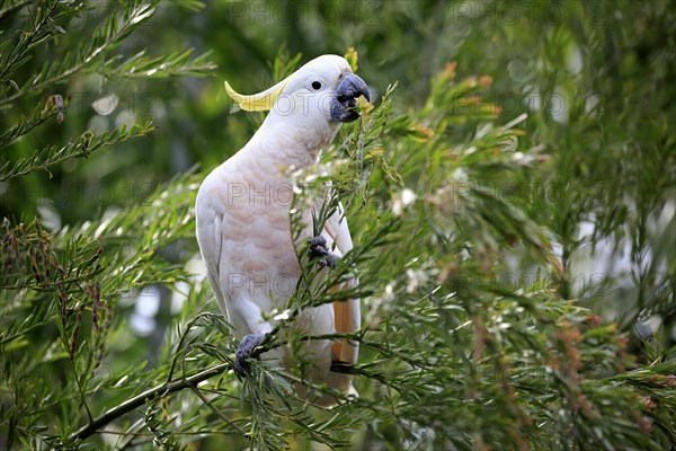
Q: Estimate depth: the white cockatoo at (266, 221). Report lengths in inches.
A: I'd estimate 58.9 in.
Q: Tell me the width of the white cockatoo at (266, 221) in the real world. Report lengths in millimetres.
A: Just about 185 mm.
